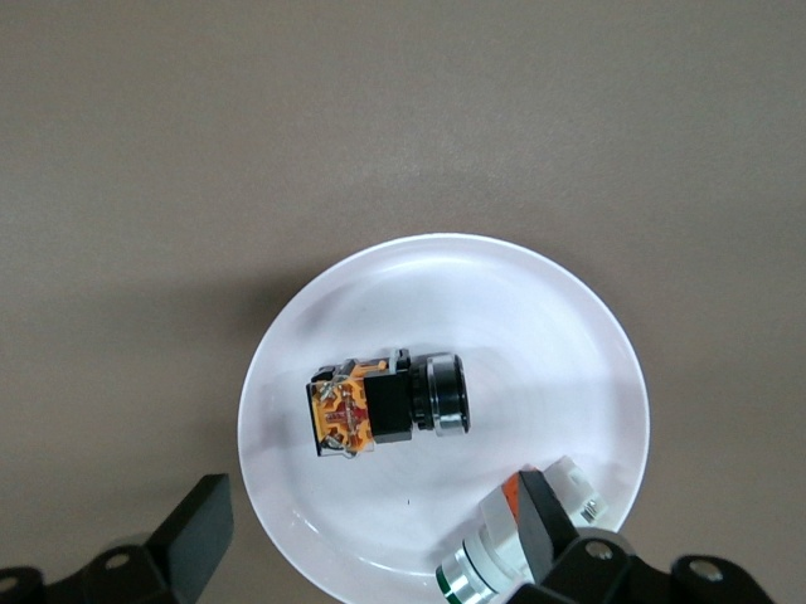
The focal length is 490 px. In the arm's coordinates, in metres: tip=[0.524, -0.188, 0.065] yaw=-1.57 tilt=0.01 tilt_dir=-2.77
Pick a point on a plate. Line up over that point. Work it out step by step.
Plate: at (368, 522)
Where the gripper would land: (378, 432)
Offset right in the image ≈ -0.008 m
Offset up in the image ≈ -0.057 m
Image right, in the arm's axes = (cos(yaw), sin(yaw)) = (cos(-1.57), sin(-1.57)) = (0.001, -1.000)
Image up, in the arm's axes = (-sin(yaw), cos(yaw)) = (1.000, 0.001)
Move = offset right * image right + offset up * image up = -0.008 * (0.001, -1.000) + (-0.057) * (1.000, 0.001) = (-0.057, 0.008) m
New position = tip + move = (0.524, -0.188) + (-0.057, 0.008) = (0.467, -0.180) m
Distance to move = sqrt((-0.057)^2 + 0.008^2) = 0.058 m
Lined up before the move (within 0.02 m)? 0.058 >= 0.02, so no
